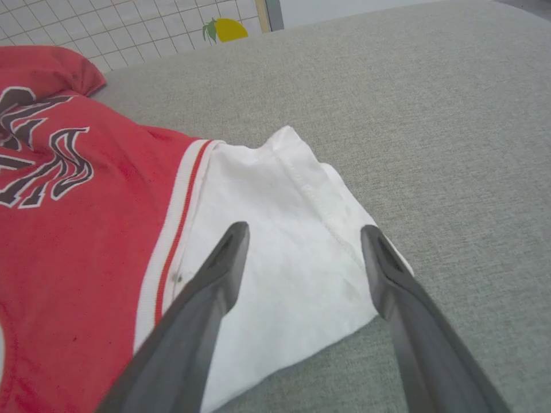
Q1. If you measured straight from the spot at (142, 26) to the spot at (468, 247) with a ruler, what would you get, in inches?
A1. 35.0 in

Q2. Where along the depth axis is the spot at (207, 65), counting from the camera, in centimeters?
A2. 28.7 cm

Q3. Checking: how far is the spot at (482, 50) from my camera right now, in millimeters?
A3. 230 mm

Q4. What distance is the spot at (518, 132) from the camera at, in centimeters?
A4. 16.5 cm

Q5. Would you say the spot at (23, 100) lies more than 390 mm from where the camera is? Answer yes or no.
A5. No

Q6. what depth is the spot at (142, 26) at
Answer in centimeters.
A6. 73.4 cm

